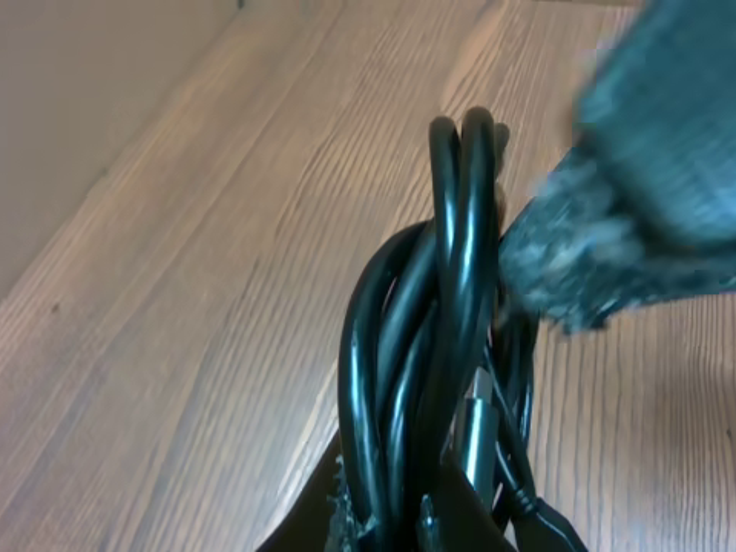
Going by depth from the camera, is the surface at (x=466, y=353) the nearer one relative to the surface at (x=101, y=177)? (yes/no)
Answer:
yes
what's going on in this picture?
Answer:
a bundle of shiny black cable is seen close up over a wood-grain surface, with a worn, blurry dark teal object at the right.
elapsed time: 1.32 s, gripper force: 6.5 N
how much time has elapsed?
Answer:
the elapsed time is 1.32 s.
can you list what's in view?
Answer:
black cables, a wood-grain surface, a worn dark teal object
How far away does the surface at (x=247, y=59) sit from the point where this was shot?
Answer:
approximately 71.8 centimeters
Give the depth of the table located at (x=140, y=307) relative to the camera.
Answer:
approximately 51.0 centimeters
